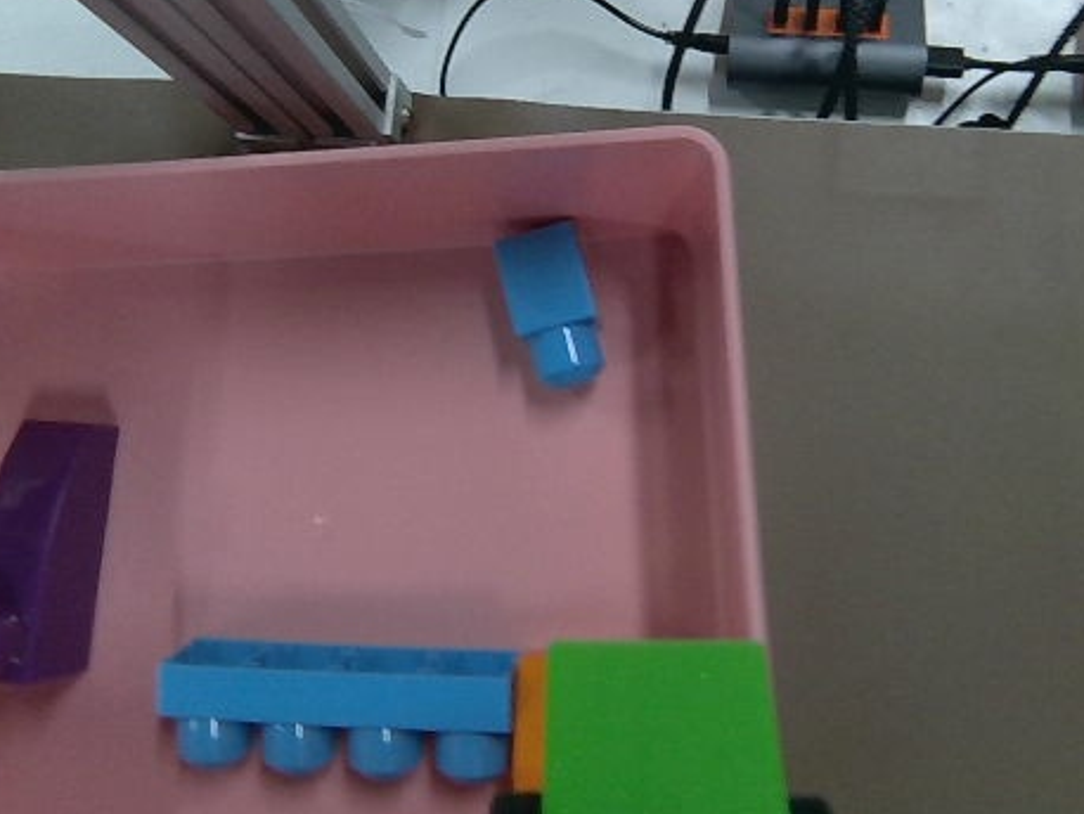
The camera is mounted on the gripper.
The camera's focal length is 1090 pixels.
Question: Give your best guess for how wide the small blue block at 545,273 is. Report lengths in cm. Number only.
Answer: 3.1

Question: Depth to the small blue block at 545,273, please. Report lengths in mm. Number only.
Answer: 411

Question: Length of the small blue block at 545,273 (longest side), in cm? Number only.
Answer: 6.1

